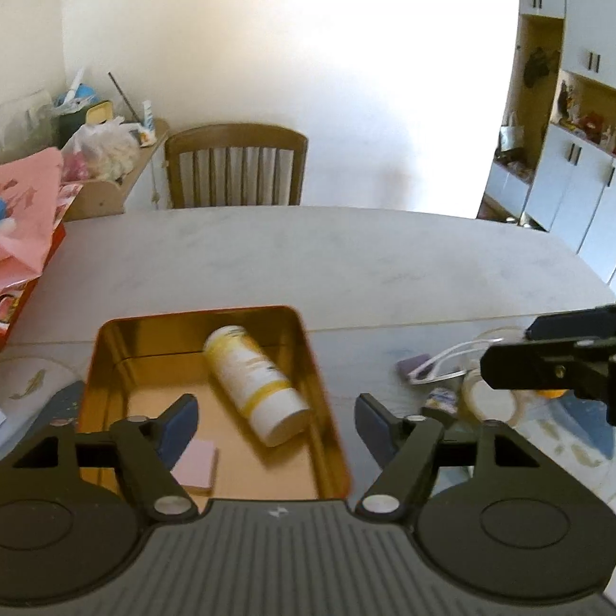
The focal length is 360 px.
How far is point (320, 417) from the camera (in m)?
0.26
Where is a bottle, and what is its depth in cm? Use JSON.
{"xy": [255, 385], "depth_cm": 26.6}
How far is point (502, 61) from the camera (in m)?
0.89
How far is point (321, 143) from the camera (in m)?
1.12
